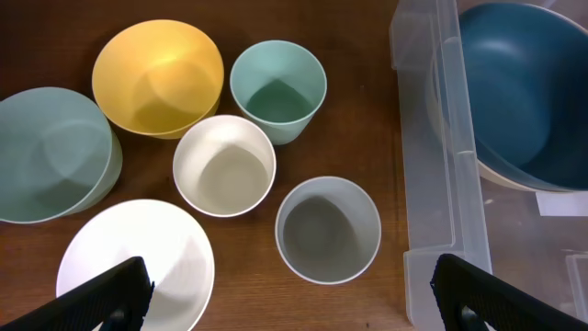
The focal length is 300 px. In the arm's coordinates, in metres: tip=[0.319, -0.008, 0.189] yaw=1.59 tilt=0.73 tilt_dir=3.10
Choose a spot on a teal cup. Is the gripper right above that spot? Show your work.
Teal cup: at (60, 146)
Where the gripper would land: (284, 260)
Error right in the picture ≈ -0.225 m
Error up in the picture ≈ 0.104 m
Picture right, in the arm's axes = (cos(yaw), sin(yaw)) = (cos(1.59), sin(1.59)) = (-0.019, 1.000)
Picture up, in the arm's axes = (-sin(yaw), cos(yaw)) = (-1.000, -0.019)
Move = error right * picture right + error up * picture up = -0.225 * (-0.019, 1.000) + 0.104 * (-1.000, -0.019) = (-0.100, -0.227) m
Target = tip + move = (0.319, -0.008) + (-0.100, -0.227) = (0.219, -0.235) m
Length of the move = sqrt((-0.100)^2 + (-0.227)^2) = 0.248 m
Lined up (within 0.02 m)? 0.248 >= 0.02, so no
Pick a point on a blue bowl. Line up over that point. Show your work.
Blue bowl: at (525, 44)
Where the gripper would land: (284, 260)
Error right in the picture ≈ 0.266 m
Error up in the picture ≈ 0.228 m
Picture right, in the arm's axes = (cos(yaw), sin(yaw)) = (cos(1.59), sin(1.59)) = (-0.019, 1.000)
Picture up, in the arm's axes = (-sin(yaw), cos(yaw)) = (-1.000, -0.019)
Move = error right * picture right + error up * picture up = 0.266 * (-0.019, 1.000) + 0.228 * (-1.000, -0.019) = (-0.233, 0.262) m
Target = tip + move = (0.319, -0.008) + (-0.233, 0.262) = (0.086, 0.254) m
Length of the move = sqrt((-0.233)^2 + 0.262^2) = 0.351 m
Lined up to begin with (within 0.02 m)? 0.351 >= 0.02, so no
